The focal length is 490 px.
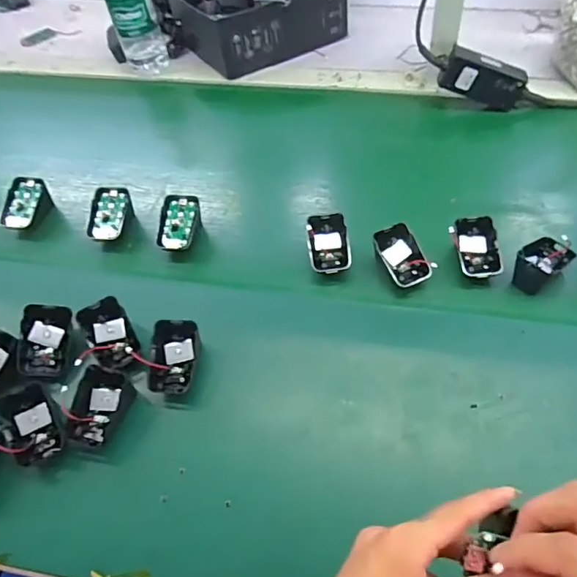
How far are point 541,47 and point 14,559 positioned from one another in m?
0.94

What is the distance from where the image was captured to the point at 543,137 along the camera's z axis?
29.55 inches

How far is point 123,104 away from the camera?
933 mm

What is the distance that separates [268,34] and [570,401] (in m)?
0.69

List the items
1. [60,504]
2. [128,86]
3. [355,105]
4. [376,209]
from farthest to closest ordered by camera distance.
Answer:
[128,86], [355,105], [376,209], [60,504]

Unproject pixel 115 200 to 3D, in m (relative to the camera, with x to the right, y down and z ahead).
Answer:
(-0.209, -0.107, 0.619)

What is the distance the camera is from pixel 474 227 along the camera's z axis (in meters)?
0.53

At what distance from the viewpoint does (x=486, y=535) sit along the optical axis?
0.26 metres

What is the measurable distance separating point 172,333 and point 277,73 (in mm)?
511

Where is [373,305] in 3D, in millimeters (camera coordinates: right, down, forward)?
(94, 19, 536)

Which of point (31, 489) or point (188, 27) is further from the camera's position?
point (188, 27)

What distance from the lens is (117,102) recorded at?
36.79 inches

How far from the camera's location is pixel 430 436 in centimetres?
42.2

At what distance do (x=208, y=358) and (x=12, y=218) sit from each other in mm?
322

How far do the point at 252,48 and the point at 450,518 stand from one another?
2.463 feet

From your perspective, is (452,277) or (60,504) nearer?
(60,504)

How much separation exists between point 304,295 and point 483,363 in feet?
0.67

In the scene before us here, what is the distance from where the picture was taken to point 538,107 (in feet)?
2.38

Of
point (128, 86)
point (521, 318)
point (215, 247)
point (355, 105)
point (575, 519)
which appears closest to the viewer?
point (575, 519)

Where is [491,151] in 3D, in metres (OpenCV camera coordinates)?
(0.317, -0.214, 0.755)

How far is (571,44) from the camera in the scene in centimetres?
69.2

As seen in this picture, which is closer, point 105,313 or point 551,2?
point 105,313

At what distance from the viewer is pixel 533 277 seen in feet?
1.62
